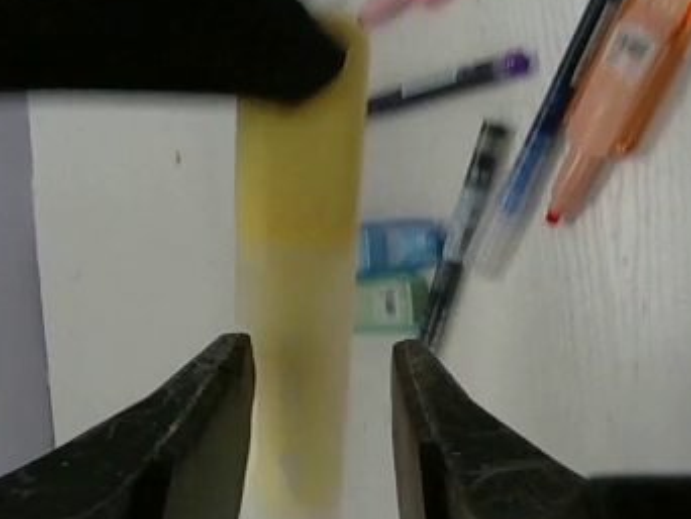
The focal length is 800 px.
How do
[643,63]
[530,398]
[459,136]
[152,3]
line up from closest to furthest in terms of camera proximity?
[152,3] < [643,63] < [530,398] < [459,136]

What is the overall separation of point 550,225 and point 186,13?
0.212 meters

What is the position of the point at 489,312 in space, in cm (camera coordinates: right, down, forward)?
(5.9, 2.2, 32.5)

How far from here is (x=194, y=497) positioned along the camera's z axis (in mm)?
108

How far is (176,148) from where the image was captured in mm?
490

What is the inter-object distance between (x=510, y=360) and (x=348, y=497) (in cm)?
12.4

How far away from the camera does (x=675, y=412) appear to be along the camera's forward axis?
27.1cm

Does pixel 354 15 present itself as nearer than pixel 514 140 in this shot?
No

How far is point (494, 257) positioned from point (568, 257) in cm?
3.2

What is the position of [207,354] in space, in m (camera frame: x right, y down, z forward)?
(-0.023, 0.016, 0.131)

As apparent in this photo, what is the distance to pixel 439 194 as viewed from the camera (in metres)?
0.343

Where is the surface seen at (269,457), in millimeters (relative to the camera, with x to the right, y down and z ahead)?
(-15, 40, 161)

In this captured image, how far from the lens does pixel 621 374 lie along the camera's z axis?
0.935ft

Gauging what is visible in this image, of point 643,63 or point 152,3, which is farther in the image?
point 643,63

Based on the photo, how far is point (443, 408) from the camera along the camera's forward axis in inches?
4.09

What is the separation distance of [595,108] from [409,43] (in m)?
0.105

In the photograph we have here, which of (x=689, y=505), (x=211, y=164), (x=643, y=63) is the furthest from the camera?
(x=211, y=164)

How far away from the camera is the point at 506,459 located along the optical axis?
8.7 cm

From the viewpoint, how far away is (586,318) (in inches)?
11.59

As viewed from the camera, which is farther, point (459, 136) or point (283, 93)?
point (459, 136)

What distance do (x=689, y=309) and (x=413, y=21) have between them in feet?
0.561

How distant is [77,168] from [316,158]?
0.490m

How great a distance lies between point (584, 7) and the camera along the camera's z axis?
0.290 metres
